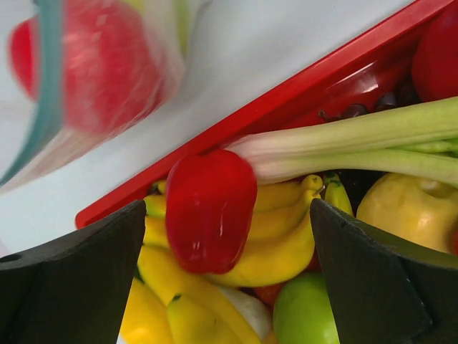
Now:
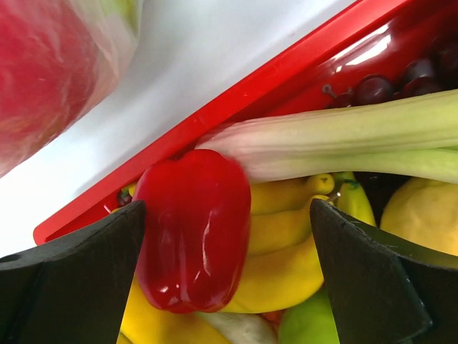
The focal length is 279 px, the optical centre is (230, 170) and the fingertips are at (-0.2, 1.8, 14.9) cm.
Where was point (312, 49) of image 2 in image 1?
[310, 77]
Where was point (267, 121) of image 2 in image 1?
[273, 132]
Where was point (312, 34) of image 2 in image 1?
[310, 67]
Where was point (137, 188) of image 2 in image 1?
[170, 175]
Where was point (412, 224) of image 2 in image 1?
[375, 208]
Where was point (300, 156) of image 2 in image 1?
[296, 156]
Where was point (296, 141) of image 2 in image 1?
[293, 144]
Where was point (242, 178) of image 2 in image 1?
[251, 173]
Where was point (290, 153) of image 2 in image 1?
[290, 154]
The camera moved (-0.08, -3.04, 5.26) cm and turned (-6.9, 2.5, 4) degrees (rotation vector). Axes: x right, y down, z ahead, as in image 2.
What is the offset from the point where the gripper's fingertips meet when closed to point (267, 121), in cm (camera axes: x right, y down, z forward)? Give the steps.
Match in image 1: (273, 132)
Lens distortion: small
Corrected for the turn = (273, 132) rotated by (6.9, -2.5, -4) degrees = (258, 95)
Shift in y = 95 - 121 = -26 px
Pixels from centre = 95 - 170 = -75 px
Depth = (focal length * move down - pixels from centre * move ahead) / shift = (279 * (-3.04) - (-75) * 5.26) / (-26) = (-848.16 - (-394.5)) / (-26) = -453.66 / (-26) = 17.4 cm
Right of the camera = (x - centre x) * depth / focal length = (267 - 230) * 17.4 / 279 = 2.3 cm
Down from the camera = (y - centre y) * depth / focal length = (121 - 170) * 17.4 / 279 = -3.1 cm
Offset = (right, down, depth) - fingertips = (2.3, -3.1, 17.4) - (-0.2, 1.8, 14.9) = (2.5, -4.9, 2.5) cm
Is that point where the fingertips would close? no
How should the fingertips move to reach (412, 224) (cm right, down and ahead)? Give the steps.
Match in image 1: (375, 208)
Lens distortion: small
Corrected for the turn = (375, 208) rotated by (6.9, -2.5, -4) degrees = (360, 164)
Shift in y = 164 - 224 = -60 px
Pixels from centre = 164 - 170 = -6 px
Depth = (focal length * move down - pixels from centre * move ahead) / shift = (279 * (-3.04) - (-6) * 5.26) / (-60) = (-848.16 - (-31.56)) / (-60) = -816.6 / (-60) = 13.6 cm
Right of the camera ~ 9.1 cm
Down from the camera ~ 2.7 cm
Offset = (right, down, depth) - fingertips = (9.1, 2.7, 13.6) - (-0.2, 1.8, 14.9) = (9.3, 0.9, -1.3) cm
Is that point where the fingertips would close? no
